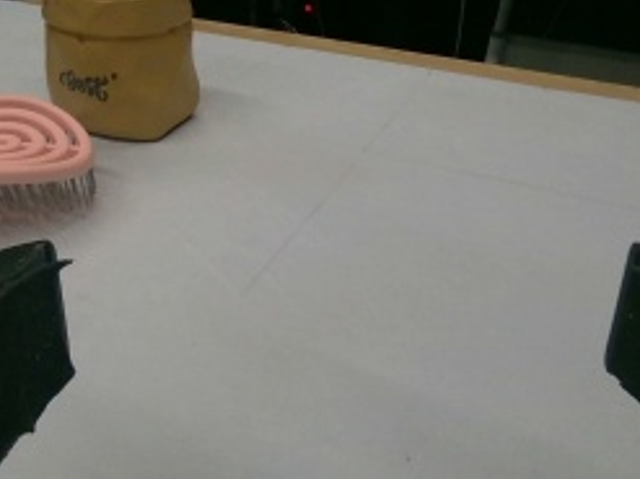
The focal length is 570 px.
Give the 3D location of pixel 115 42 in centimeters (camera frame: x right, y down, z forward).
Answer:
(-10.2, -9.8, 27.5)

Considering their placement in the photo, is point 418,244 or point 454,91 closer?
point 418,244

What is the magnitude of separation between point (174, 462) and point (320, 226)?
0.410ft

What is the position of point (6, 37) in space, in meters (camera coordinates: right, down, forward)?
(-0.258, -0.167, 0.450)

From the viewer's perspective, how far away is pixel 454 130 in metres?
0.340

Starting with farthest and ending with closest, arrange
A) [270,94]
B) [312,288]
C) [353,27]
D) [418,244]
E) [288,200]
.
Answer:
1. [353,27]
2. [270,94]
3. [288,200]
4. [418,244]
5. [312,288]

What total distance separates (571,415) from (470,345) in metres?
0.037

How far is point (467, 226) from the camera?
0.256m

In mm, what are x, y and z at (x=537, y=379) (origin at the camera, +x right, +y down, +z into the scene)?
(70, 45, 186)

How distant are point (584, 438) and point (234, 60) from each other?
0.352 metres

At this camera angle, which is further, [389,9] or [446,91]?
[389,9]

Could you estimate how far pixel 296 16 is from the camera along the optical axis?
6.683 ft

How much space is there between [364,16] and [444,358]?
1.831 m

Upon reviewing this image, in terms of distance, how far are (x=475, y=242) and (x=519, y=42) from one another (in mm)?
1581

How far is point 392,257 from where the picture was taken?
9.23 inches

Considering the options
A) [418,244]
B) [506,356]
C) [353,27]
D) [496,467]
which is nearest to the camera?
[496,467]

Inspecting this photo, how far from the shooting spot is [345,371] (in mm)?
184

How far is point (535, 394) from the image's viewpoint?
7.10 inches

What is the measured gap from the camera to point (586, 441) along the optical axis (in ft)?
0.549

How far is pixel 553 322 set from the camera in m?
0.208

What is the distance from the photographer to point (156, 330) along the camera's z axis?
194 millimetres

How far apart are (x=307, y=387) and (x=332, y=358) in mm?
15

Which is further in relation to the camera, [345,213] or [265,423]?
[345,213]
